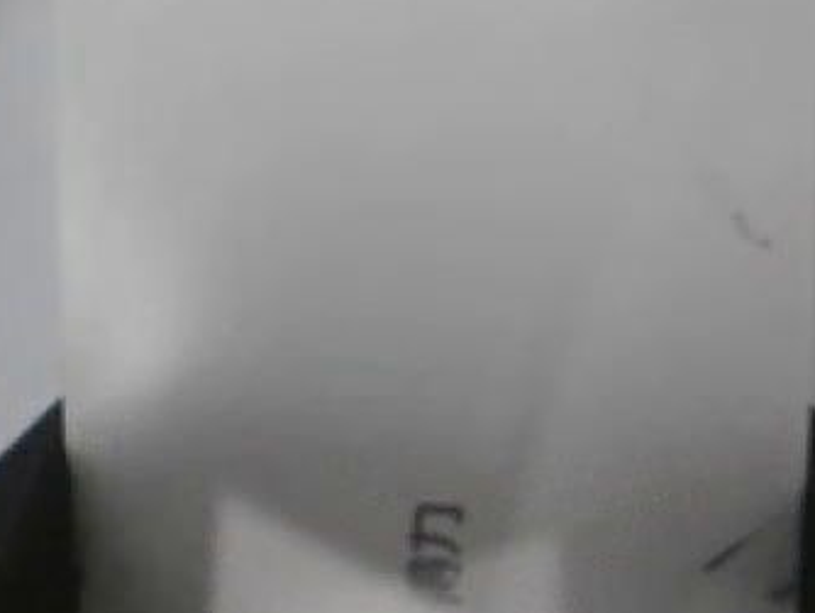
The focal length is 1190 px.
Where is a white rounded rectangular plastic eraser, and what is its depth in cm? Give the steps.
Pixel: (440, 94)
Edge pixels: (67, 328), (811, 328)
Span in pixels = 811 - 67 = 744 px
Physical span ~ 6.0 cm
Depth = focal length * physical span / span in pixels = 1190 * 6.0 / 744 = 9.6 cm
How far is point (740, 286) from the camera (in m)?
0.096
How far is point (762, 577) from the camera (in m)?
0.099
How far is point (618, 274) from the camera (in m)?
0.096
